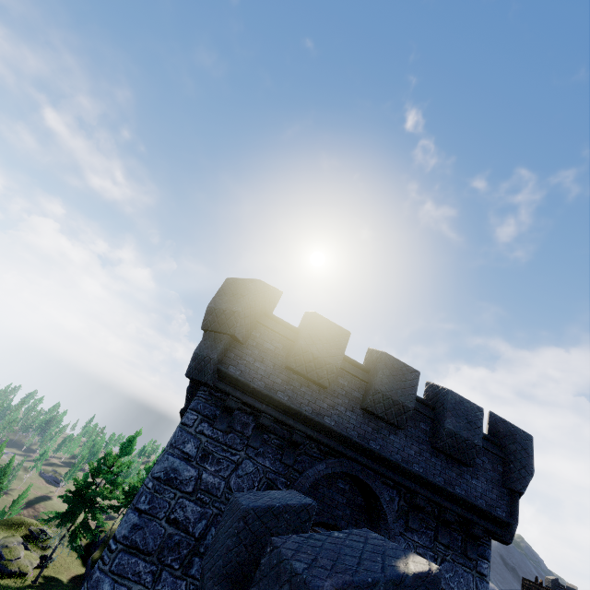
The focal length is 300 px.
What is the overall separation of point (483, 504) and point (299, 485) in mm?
5662

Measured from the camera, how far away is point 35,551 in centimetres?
2728

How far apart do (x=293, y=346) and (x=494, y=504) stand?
25.1ft

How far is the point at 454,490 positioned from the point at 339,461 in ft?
11.4

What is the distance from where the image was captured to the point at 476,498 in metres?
8.68

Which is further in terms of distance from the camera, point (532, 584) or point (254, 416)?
point (532, 584)

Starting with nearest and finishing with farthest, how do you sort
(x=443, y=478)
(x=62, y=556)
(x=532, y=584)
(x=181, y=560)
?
1. (x=181, y=560)
2. (x=443, y=478)
3. (x=532, y=584)
4. (x=62, y=556)

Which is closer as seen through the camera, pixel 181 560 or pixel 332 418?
pixel 181 560

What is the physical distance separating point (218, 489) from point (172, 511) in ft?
3.43

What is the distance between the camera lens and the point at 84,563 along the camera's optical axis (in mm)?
30969

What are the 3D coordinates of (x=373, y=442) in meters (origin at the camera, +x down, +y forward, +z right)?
(4.16, 8.34, 2.23)

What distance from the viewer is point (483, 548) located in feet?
28.3

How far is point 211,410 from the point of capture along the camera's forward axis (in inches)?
305

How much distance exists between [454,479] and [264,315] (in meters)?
7.42

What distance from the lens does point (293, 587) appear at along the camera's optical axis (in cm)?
257

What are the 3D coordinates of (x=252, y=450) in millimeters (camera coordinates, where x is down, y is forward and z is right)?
(4050, 7691, -1118)

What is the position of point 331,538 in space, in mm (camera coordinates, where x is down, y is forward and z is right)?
(2870, 3473, 429)

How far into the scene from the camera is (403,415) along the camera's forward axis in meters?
8.54

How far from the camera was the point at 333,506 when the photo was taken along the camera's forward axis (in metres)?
8.72

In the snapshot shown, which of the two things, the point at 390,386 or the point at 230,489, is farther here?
the point at 390,386

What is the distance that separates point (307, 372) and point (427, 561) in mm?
5424

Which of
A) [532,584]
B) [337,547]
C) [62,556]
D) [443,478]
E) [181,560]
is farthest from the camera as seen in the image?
[62,556]

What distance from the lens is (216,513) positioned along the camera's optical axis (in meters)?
6.91
